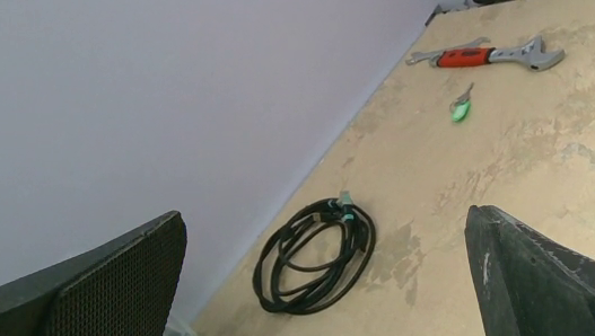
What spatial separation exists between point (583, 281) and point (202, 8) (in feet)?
2.41

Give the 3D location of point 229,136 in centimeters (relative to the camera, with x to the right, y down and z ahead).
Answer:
(-10.5, -5.0, 78.8)

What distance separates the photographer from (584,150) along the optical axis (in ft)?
1.61

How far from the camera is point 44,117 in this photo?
0.66 meters

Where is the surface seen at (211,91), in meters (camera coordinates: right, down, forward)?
(-0.130, -0.119, 0.766)

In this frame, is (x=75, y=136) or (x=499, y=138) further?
(x=75, y=136)

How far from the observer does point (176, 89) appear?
73.7cm

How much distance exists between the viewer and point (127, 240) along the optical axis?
0.12 metres

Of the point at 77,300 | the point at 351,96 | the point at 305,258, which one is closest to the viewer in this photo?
the point at 77,300

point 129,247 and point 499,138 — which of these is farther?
point 499,138

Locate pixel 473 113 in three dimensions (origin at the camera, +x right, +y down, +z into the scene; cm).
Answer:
(24.9, -7.7, 65.7)

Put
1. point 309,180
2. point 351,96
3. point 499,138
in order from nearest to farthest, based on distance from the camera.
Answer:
1. point 499,138
2. point 309,180
3. point 351,96

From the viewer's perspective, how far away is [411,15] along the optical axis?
96.8 cm

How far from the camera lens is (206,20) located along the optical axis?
74.8 centimetres

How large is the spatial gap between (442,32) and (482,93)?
0.856ft

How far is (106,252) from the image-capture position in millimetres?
110

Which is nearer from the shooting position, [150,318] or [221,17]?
[150,318]

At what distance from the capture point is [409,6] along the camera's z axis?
3.152 ft

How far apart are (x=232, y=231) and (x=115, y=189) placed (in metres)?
0.19

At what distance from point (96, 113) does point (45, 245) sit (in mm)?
181

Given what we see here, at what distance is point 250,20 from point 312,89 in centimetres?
16.1

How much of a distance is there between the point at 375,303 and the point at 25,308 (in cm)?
49.4

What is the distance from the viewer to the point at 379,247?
23.40 inches
